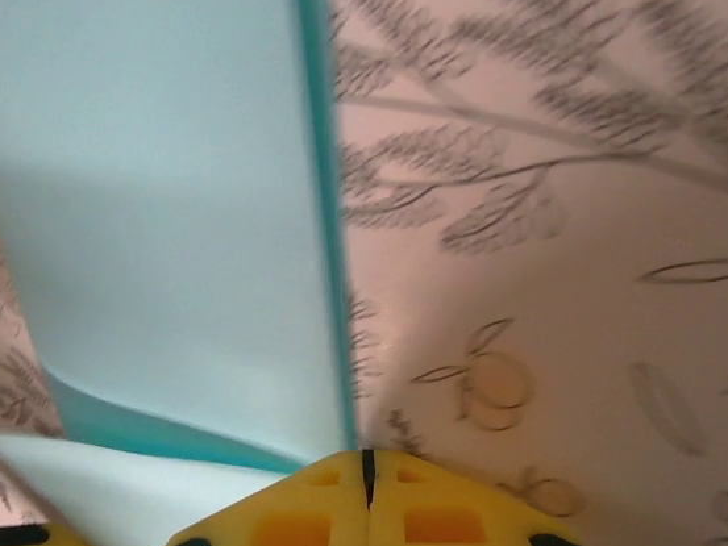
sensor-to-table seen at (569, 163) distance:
6.2cm
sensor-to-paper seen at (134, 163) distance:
9.9cm
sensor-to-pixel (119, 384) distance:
12.9cm
